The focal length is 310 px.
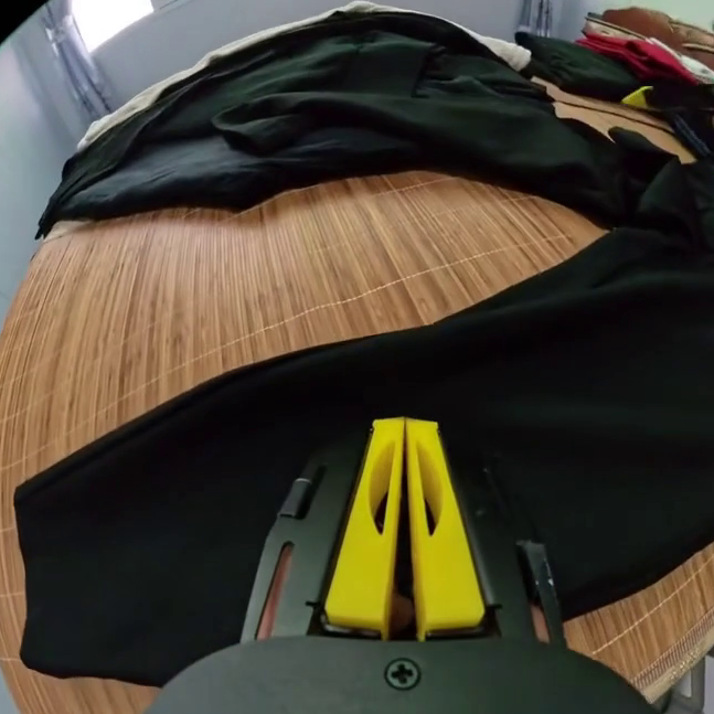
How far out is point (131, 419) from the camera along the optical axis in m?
0.27

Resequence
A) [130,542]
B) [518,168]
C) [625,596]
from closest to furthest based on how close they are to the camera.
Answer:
1. [625,596]
2. [130,542]
3. [518,168]

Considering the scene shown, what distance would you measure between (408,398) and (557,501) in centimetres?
12.7

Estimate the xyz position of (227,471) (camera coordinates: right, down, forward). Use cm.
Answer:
(-9.8, 8.0, 21.2)

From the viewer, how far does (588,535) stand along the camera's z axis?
144 millimetres

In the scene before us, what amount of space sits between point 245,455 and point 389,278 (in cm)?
20.9

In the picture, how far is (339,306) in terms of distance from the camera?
0.30 meters

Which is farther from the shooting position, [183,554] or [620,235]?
[620,235]

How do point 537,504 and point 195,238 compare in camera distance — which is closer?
point 537,504

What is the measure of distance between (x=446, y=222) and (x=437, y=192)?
68mm

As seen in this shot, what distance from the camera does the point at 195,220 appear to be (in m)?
0.45

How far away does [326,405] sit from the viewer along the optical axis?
0.22 m

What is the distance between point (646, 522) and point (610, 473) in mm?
50

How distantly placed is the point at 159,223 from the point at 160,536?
51.0 cm

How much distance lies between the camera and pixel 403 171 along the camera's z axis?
41.6 cm

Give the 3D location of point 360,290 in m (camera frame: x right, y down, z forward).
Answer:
(0.002, -0.065, 0.308)

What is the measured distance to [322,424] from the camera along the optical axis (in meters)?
0.22

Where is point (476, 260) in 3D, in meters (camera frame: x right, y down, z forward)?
(0.119, -0.104, 0.307)

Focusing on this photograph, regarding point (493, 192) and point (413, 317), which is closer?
point (413, 317)

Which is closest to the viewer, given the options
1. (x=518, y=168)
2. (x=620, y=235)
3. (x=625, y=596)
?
(x=625, y=596)

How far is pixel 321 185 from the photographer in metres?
0.43

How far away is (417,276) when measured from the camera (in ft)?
1.01

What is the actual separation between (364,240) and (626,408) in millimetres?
306
